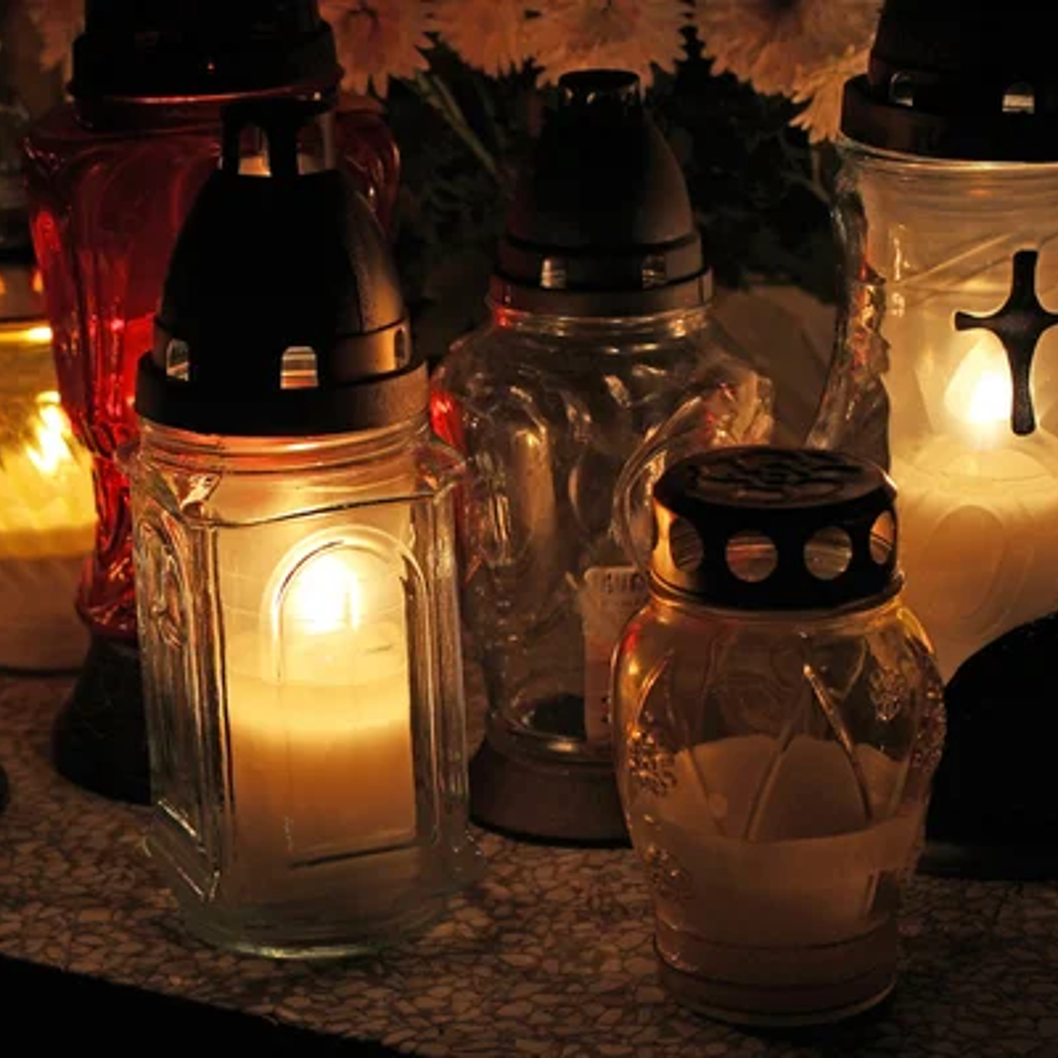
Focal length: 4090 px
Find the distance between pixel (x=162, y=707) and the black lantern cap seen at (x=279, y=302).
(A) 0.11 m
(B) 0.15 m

B

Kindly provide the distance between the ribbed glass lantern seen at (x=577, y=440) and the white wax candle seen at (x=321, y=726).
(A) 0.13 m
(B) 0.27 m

A

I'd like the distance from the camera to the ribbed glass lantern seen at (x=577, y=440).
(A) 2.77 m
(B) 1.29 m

B

